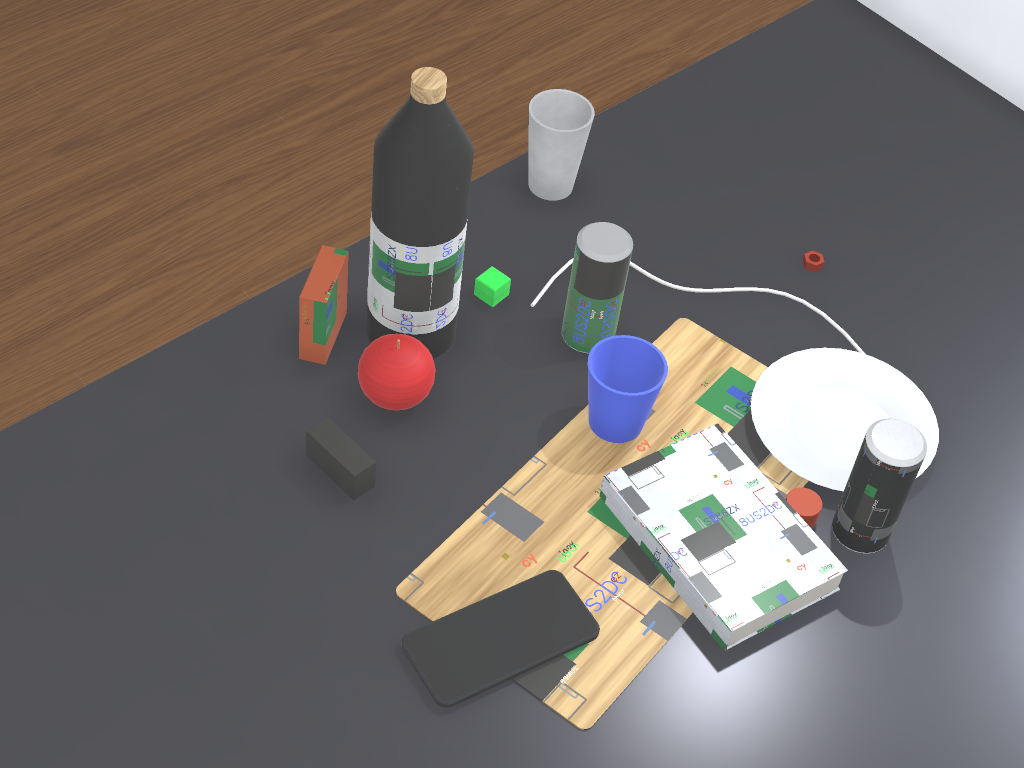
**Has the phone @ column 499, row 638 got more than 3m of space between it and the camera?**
no

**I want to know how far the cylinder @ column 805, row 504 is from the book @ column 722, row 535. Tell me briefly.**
Just about 0.09m.

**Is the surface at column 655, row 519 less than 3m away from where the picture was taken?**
yes

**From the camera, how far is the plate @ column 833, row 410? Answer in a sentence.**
Its depth is about 1.66m.

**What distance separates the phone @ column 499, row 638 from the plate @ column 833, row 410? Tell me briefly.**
Around 0.43m.

